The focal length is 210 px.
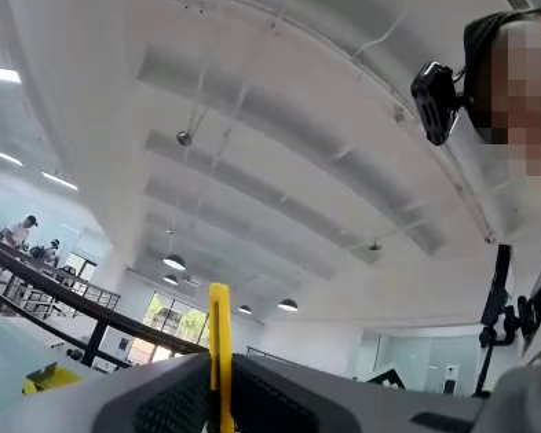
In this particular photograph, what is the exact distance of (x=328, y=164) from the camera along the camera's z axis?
10.269 feet

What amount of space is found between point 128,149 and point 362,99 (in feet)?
11.168

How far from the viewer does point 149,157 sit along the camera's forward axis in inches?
143.44

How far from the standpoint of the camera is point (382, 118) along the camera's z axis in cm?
234.5

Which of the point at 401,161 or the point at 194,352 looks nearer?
the point at 194,352

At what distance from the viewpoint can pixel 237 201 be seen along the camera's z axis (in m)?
4.295

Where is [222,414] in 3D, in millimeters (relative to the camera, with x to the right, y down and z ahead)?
(-19, 99, 74)

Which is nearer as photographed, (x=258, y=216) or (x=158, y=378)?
(x=158, y=378)

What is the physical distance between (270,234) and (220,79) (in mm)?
3431

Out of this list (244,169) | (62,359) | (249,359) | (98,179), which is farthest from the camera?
(244,169)

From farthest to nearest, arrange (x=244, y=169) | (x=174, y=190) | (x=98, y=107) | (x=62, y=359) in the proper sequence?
(x=174, y=190) > (x=244, y=169) > (x=98, y=107) > (x=62, y=359)

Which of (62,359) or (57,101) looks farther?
(57,101)

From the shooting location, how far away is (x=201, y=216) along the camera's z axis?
474.4cm

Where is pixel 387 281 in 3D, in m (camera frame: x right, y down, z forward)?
(2.933, 1.465, 4.852)

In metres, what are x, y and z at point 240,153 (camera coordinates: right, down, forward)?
(-0.464, -1.038, 3.386)

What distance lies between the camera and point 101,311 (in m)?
0.747

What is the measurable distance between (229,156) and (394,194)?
8.979 ft

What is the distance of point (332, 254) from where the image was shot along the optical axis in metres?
5.099

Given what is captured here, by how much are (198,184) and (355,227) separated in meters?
3.260

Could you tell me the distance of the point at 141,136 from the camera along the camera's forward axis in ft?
10.326

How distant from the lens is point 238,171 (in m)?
3.760

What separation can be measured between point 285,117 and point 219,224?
9.482ft

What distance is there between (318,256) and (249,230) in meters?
1.873
